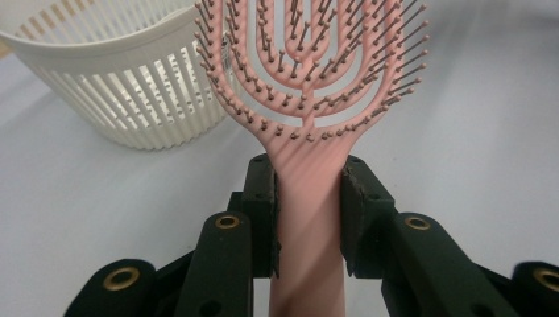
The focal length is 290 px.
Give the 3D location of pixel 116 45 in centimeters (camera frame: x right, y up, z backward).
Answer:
(-7.9, 5.4, -13.7)

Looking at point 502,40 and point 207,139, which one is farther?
point 502,40

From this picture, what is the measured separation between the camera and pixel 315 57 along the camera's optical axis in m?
0.078

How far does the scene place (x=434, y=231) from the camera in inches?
2.64

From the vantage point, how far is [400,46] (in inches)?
3.23

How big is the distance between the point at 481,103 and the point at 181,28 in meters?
0.252

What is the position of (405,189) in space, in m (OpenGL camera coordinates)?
(0.092, -0.022, -0.208)

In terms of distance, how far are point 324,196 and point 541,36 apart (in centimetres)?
35.8

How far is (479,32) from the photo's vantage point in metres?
0.300

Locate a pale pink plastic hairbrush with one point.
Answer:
(310, 86)

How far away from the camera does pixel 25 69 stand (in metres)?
0.279

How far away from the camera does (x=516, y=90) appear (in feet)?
0.844

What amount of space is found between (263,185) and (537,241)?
0.210 metres

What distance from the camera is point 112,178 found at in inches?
8.40

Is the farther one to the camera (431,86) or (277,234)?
(431,86)

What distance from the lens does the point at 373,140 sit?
0.231 metres

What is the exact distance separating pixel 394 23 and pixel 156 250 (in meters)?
0.183

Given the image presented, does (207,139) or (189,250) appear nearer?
(189,250)
